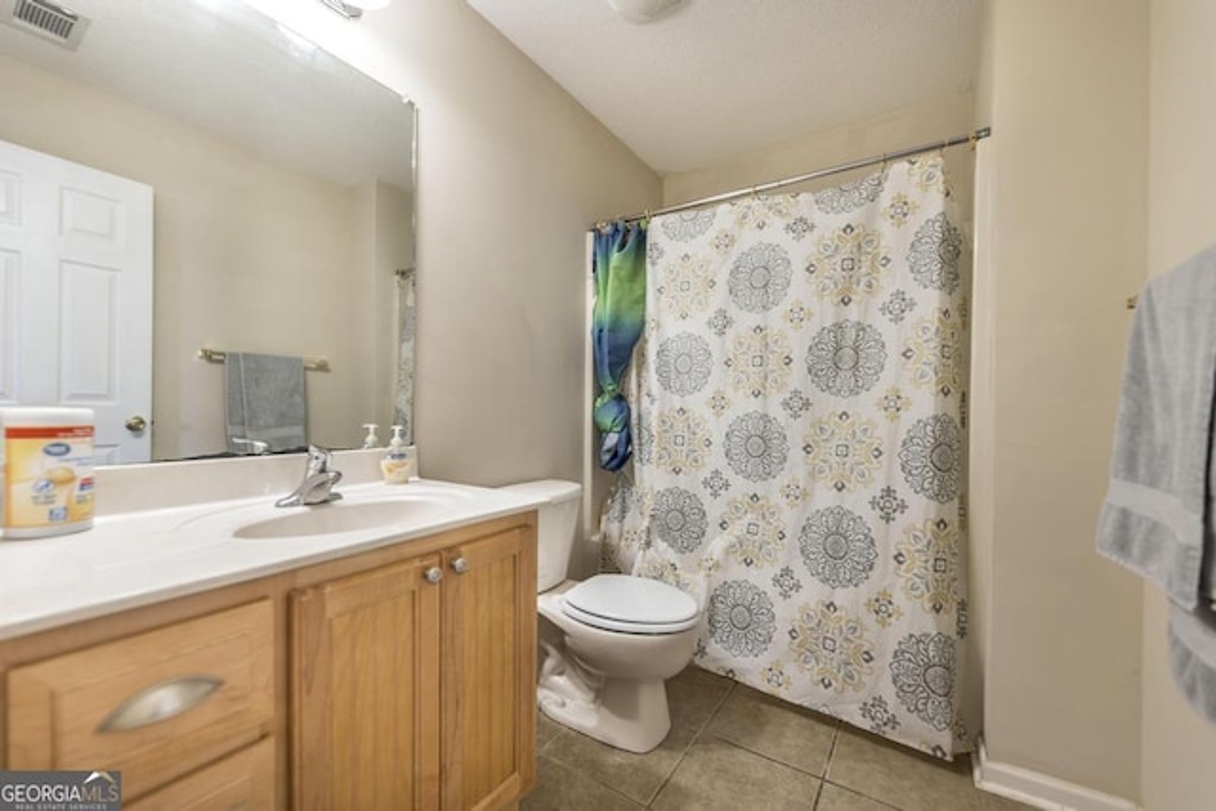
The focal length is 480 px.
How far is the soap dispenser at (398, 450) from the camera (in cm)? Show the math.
Endpoints: (397, 425), (396, 484)
Actual span ~ 16.4 cm
Apparent span = sqrt((397 - 396)**2 + (484 - 425)**2) = 59 px
Distance from the camera = focal length * actual span / apparent span = 480 * 16.4 / 59 = 133.4 cm
